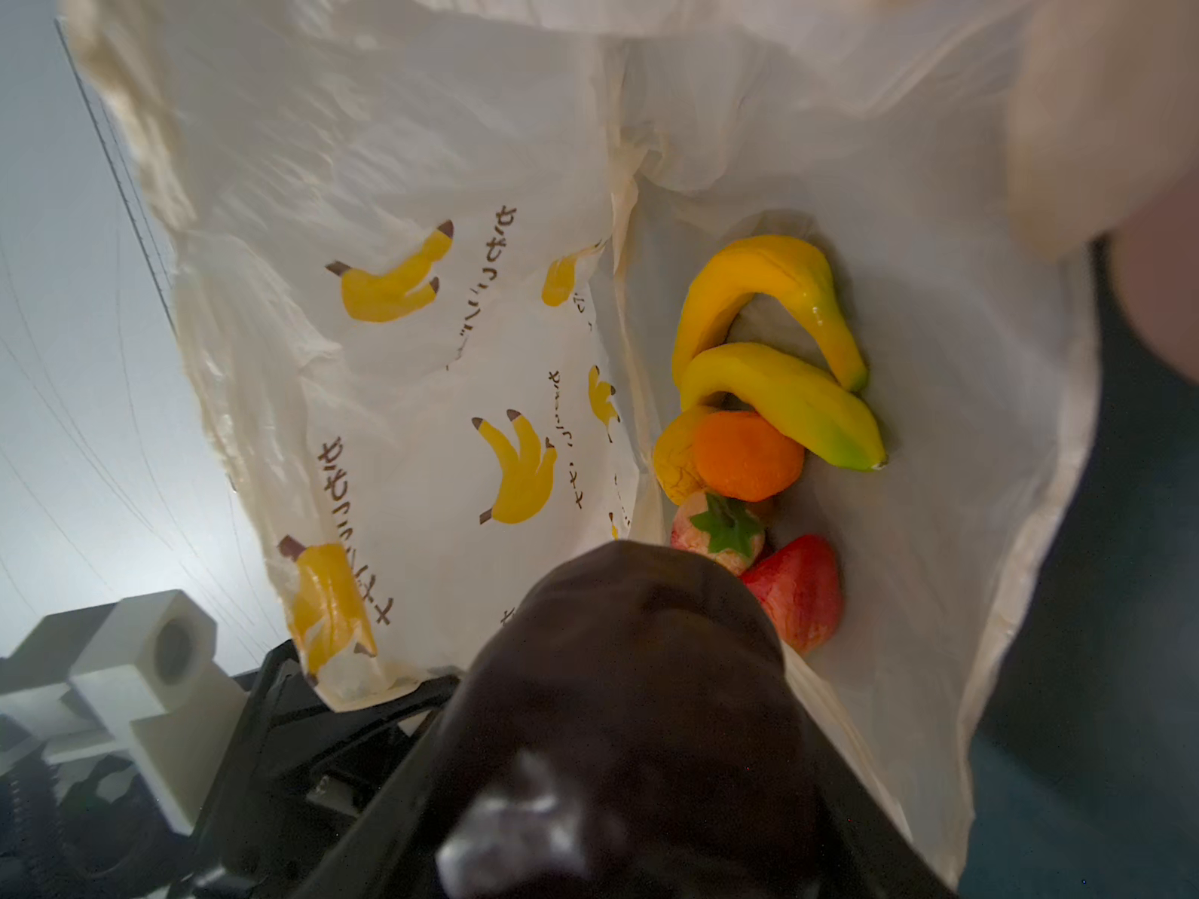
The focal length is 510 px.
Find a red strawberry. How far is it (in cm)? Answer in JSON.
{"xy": [791, 582], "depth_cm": 26.1}
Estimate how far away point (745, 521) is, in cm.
28.5
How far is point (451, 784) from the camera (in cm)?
6.5
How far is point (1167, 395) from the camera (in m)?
0.12
